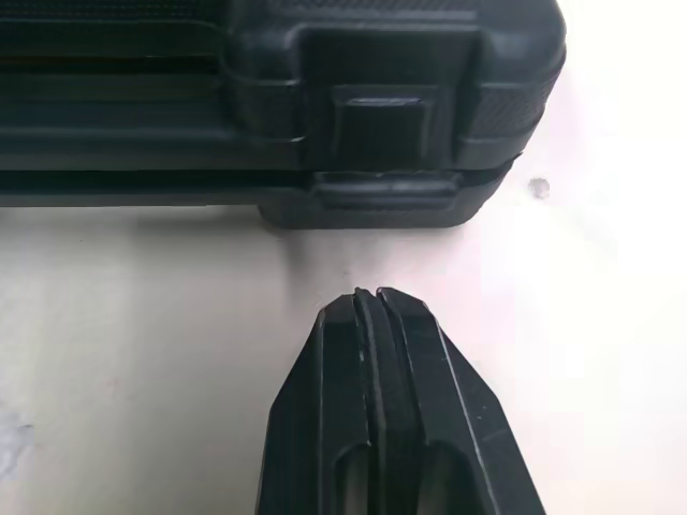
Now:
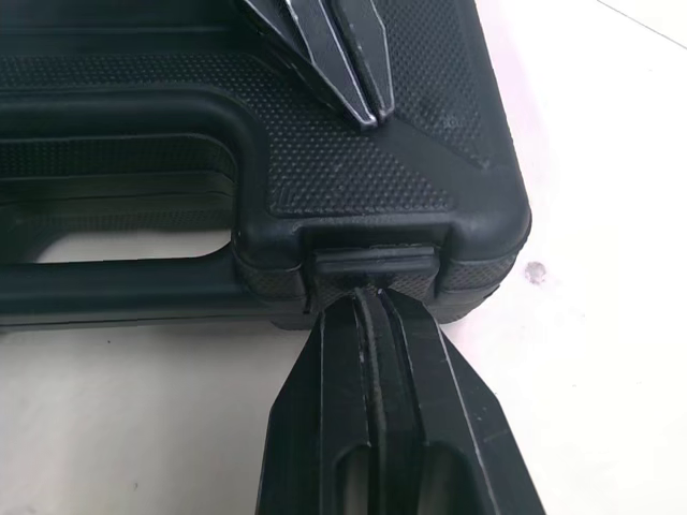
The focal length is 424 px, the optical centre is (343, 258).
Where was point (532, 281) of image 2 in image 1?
[537, 196]
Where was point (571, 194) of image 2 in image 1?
[577, 112]
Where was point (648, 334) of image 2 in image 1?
[655, 245]
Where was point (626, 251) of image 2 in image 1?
[632, 167]
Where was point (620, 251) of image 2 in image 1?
[627, 167]
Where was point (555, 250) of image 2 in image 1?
[561, 163]
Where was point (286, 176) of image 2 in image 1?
out of view
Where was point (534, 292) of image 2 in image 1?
[538, 202]
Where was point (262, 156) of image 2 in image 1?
out of view
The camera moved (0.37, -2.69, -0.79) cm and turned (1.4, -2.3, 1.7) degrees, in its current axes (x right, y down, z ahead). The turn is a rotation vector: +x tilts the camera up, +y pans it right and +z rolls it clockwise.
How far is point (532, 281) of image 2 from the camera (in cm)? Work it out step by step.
In image 1: (537, 196)
Lens distortion: small
Without the rotation = (537, 196) rotated by (-1.4, 2.3, -1.7) degrees = (555, 199)
Disparity in y = 199 - 281 = -82 px
Pixels from centre = 199 - 258 = -59 px
Depth = (focal length * move down - pixels from centre * move ahead) / disparity = (424 * (-2.69) - (-59) * (-0.79)) / (-82) = (-1140.56 - 46.61) / (-82) = -1187.17 / (-82) = 14.5 cm
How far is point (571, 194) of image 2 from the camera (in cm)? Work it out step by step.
In image 1: (577, 112)
Lens distortion: small
Without the rotation = (577, 112) rotated by (-1.4, 2.3, -1.7) degrees = (593, 113)
Disparity in y = 113 - 194 = -81 px
Pixels from centre = 113 - 258 = -145 px
Depth = (focal length * move down - pixels from centre * move ahead) / disparity = (424 * (-2.69) - (-145) * (-0.79)) / (-81) = (-1140.56 - 114.55) / (-81) = -1255.11 / (-81) = 15.5 cm
